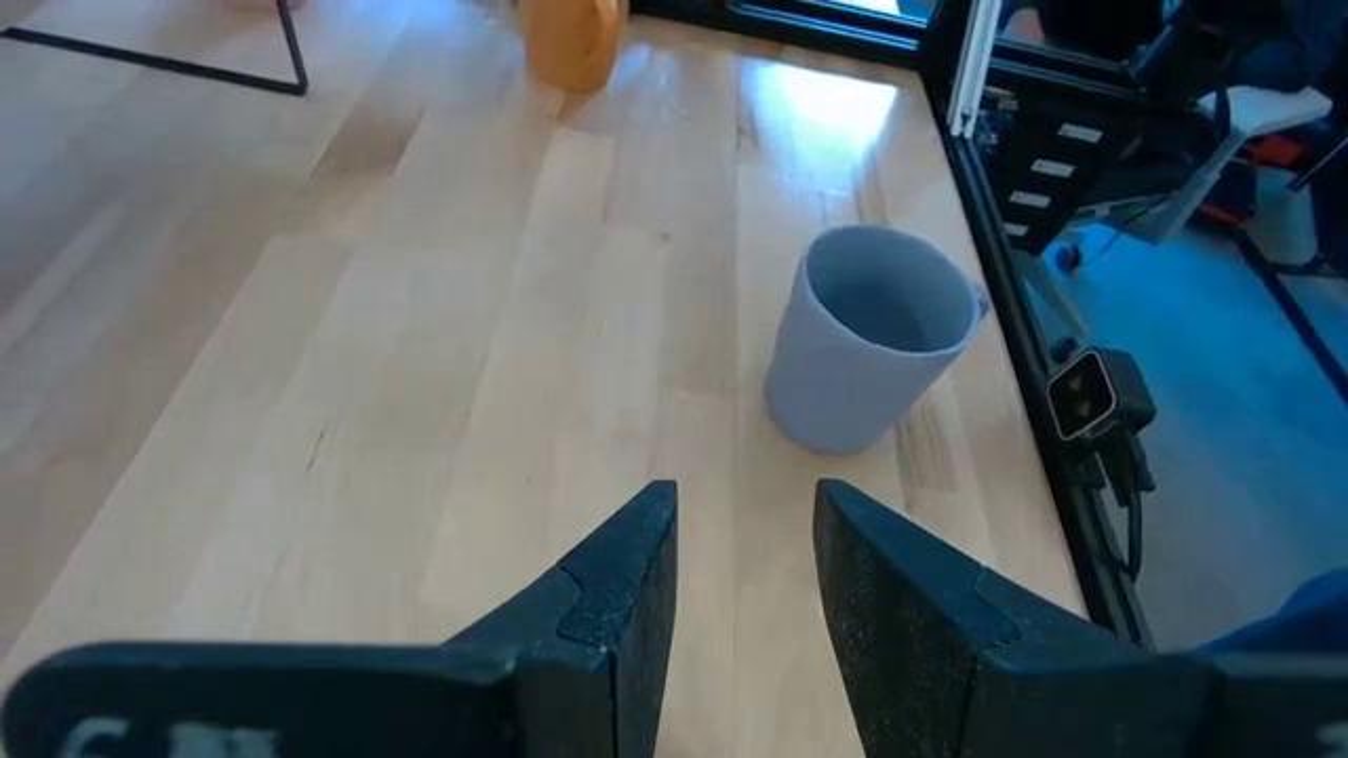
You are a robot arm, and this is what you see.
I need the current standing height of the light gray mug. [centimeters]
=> 9.7 cm.
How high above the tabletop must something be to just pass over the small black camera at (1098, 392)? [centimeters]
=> 5.5 cm.
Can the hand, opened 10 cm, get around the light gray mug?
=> Yes.
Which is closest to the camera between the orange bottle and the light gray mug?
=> The light gray mug.
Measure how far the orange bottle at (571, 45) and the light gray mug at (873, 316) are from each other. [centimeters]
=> 32.3 cm.
